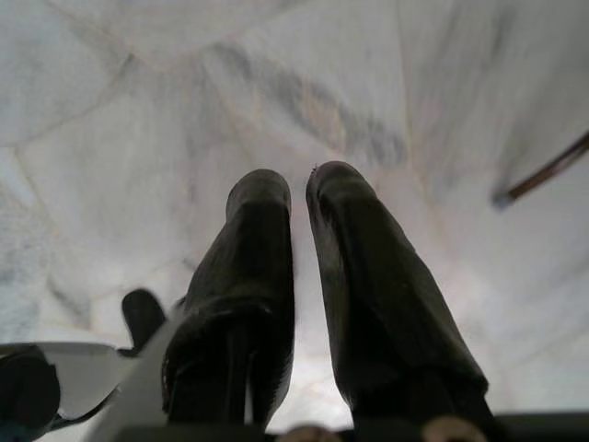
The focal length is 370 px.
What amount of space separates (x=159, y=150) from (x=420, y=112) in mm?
442

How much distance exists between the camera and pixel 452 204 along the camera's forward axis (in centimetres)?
60.9

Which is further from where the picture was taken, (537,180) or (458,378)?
(537,180)

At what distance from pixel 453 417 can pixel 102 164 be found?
0.685m

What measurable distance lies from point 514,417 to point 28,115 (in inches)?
31.00

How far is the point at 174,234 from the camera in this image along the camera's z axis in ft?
2.086

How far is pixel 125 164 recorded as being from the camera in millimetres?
632

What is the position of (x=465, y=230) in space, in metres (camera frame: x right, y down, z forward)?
(0.287, 0.023, 0.611)

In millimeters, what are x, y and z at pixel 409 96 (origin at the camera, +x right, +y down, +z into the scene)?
(191, -199, 603)

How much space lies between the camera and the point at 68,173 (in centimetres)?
63.8

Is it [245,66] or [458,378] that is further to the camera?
[245,66]

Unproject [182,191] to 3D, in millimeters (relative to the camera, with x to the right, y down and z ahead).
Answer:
(-189, -45, 630)

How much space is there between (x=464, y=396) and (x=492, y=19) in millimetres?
698

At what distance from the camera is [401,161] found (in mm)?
609

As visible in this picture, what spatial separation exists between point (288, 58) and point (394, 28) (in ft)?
0.593

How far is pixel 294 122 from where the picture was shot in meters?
0.613

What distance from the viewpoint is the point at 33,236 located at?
0.648 metres

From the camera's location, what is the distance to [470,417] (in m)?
0.070

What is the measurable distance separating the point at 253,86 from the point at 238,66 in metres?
0.040

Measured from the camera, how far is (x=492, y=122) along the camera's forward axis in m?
0.600

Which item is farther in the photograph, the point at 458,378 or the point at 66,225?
the point at 66,225
